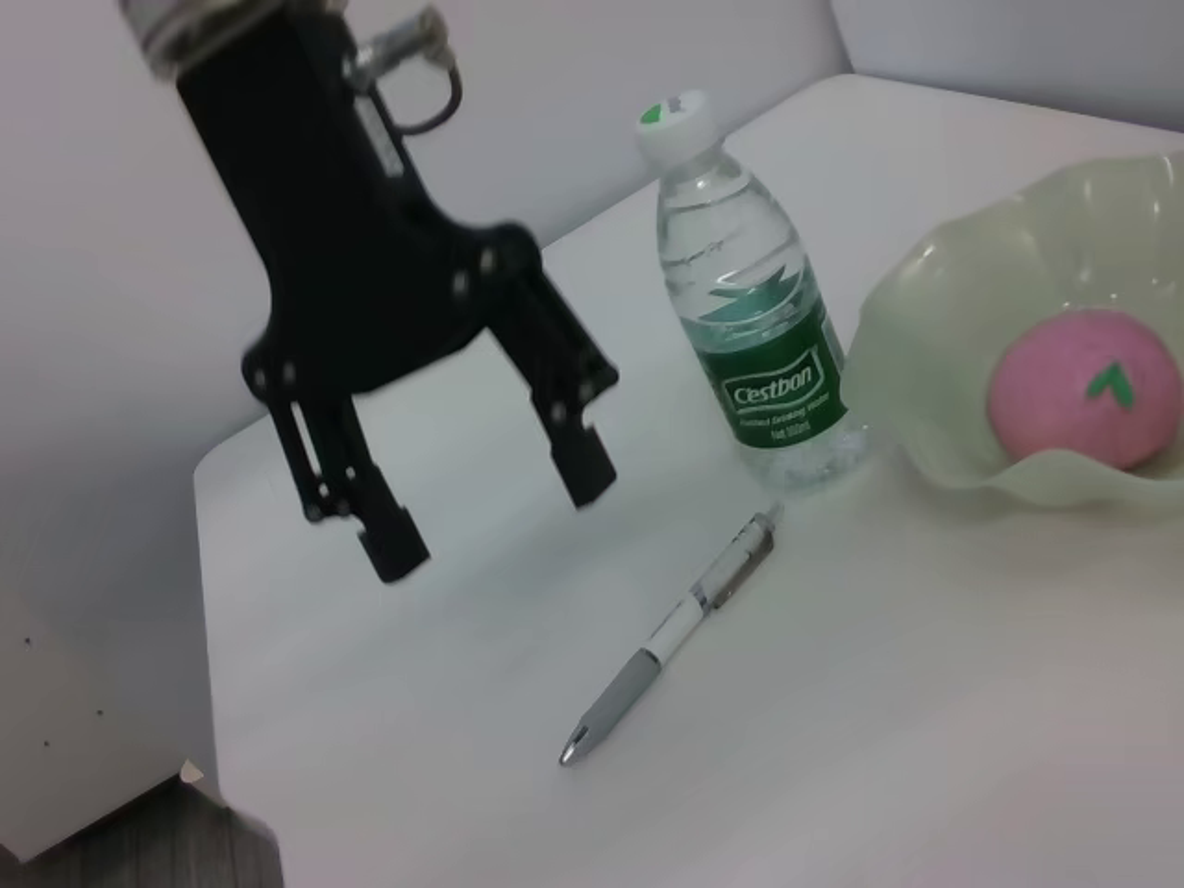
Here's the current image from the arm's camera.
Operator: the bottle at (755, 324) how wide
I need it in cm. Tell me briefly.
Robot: About 5.7 centimeters.
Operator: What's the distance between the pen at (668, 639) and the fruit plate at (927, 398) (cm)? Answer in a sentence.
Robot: The distance is about 14.8 centimeters.
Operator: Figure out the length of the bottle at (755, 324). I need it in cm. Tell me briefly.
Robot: About 17.8 centimeters.
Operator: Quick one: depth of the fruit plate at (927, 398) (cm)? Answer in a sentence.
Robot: That's 47.0 centimeters.
